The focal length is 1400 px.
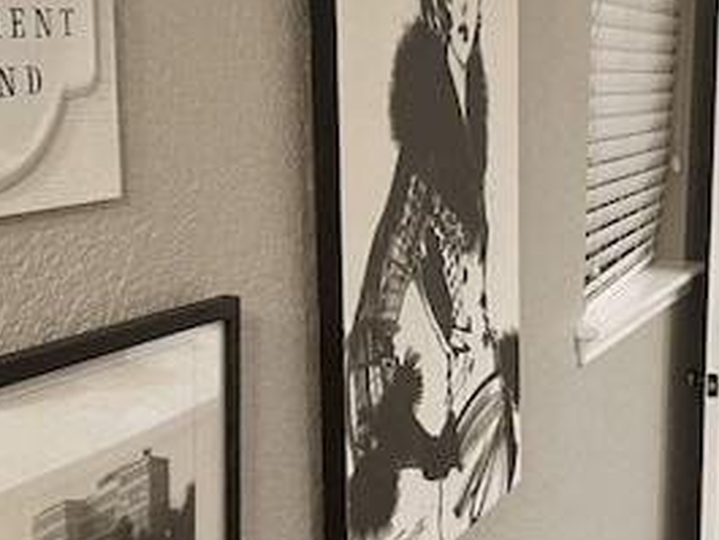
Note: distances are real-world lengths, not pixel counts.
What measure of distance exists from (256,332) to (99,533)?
0.33 m

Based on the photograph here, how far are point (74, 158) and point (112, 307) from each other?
5.5 inches

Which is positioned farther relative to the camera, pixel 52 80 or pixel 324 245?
pixel 324 245

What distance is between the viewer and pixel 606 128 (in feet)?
9.00

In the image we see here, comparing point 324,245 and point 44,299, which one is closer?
point 44,299

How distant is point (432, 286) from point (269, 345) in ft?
1.18

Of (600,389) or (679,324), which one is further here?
(679,324)

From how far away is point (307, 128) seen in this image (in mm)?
1441

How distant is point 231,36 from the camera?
51.0 inches

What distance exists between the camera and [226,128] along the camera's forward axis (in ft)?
4.26

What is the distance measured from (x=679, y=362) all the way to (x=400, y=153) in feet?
6.13

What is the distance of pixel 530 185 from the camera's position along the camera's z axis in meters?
2.16

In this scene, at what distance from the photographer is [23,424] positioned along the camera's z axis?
3.30 feet

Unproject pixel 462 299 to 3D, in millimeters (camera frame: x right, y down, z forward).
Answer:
(133, 39, 1795)

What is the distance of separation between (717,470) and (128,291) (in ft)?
7.39

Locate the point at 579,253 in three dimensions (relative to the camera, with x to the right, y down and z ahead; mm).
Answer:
(382, -28, 2419)

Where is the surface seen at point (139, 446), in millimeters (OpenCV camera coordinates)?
(-179, 144, 1136)

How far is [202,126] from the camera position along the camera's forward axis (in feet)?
4.13

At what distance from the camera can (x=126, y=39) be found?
1147mm

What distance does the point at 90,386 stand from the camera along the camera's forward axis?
3.53ft

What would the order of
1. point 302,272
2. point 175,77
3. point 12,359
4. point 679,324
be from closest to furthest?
point 12,359
point 175,77
point 302,272
point 679,324

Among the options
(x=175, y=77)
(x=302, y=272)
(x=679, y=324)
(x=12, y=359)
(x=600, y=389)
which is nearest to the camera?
(x=12, y=359)

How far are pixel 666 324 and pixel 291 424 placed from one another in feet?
6.00
